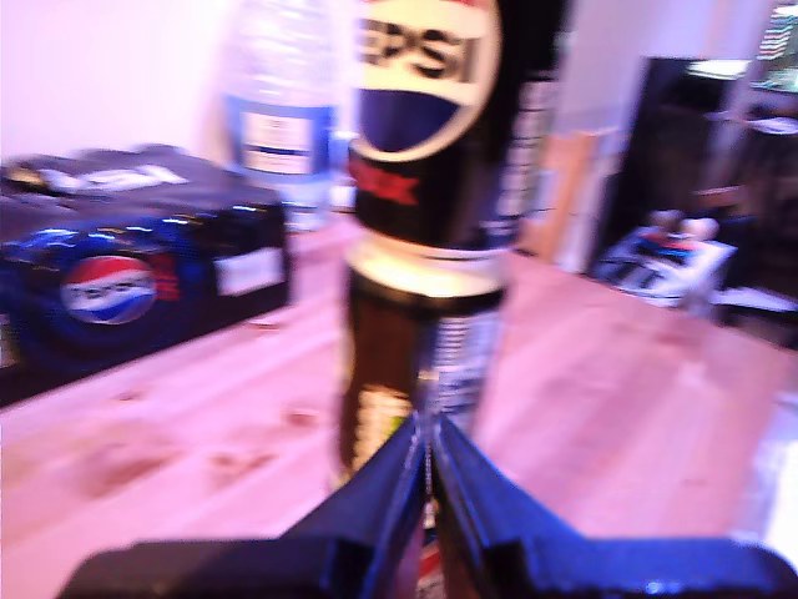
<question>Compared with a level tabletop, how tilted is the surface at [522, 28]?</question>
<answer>88°.</answer>
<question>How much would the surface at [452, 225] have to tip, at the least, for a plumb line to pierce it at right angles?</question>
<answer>85°.</answer>
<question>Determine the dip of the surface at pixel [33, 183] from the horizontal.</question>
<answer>11°.</answer>
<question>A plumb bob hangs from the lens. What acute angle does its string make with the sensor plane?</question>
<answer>27°.</answer>
